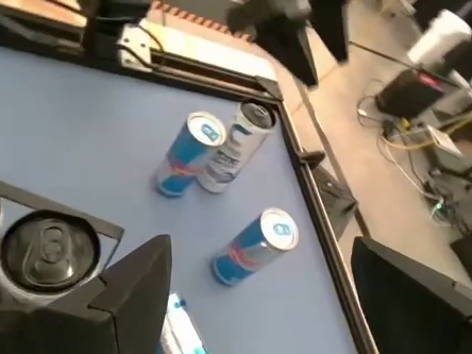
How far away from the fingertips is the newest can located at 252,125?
0.348 m
